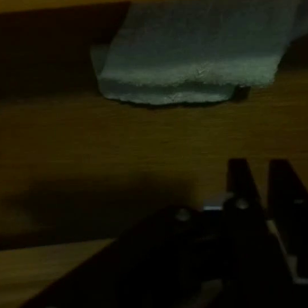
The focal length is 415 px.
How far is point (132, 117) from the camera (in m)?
0.374
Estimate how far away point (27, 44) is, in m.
0.324
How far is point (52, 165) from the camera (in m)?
0.395
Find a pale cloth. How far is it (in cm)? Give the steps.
Location: (199, 46)
Edges: (92, 60), (293, 41)
Size in the image = sqrt((293 - 92)^2 + (60 - 41)^2) = 202 px
Real size: about 15.1 cm
Depth = focal length * real size / size in the image = 415 * 15.1 / 202 = 31.0 cm
